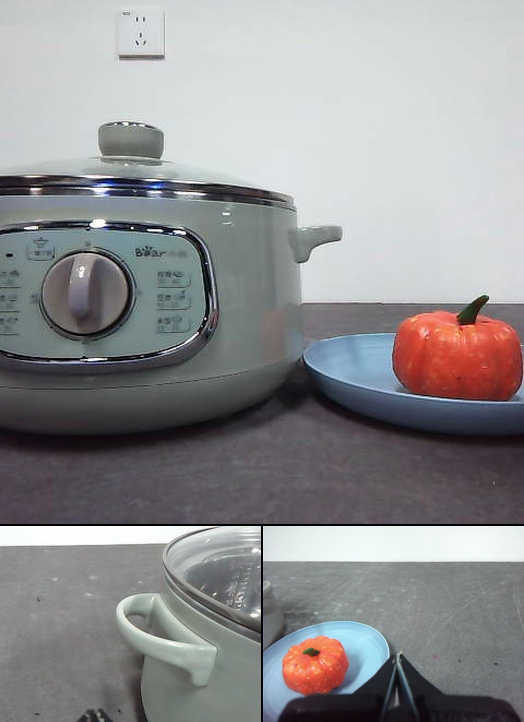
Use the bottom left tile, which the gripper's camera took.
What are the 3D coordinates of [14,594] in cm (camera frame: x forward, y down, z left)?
(51.1, -4.6, 17.7)

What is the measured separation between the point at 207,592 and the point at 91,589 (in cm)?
27.3

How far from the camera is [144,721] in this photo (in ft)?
0.975

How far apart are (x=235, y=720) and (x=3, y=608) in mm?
373

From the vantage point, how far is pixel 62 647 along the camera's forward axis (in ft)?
1.281

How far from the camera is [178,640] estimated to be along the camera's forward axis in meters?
0.200

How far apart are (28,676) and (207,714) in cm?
20.2

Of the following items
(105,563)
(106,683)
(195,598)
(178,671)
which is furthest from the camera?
(105,563)

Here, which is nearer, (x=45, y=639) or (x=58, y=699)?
(x=58, y=699)

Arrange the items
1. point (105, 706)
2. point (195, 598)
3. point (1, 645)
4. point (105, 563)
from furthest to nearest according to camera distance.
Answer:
point (105, 563), point (1, 645), point (105, 706), point (195, 598)

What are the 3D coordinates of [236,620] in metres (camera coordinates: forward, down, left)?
(0.171, -0.001, -0.050)

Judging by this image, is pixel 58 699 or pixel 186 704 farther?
pixel 58 699

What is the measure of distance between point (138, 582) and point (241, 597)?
267mm

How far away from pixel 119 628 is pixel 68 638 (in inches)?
8.56

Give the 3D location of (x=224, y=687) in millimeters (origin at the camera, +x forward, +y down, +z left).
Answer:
(185, 34, -49)

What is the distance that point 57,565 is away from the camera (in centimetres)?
63.5

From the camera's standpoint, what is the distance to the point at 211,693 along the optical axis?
0.632ft

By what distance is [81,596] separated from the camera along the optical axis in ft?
1.711

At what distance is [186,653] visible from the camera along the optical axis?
18.6 cm

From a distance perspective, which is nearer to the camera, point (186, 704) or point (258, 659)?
point (258, 659)

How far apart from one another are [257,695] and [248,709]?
10mm

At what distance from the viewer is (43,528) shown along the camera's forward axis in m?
0.723

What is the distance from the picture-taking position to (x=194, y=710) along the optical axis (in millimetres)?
207
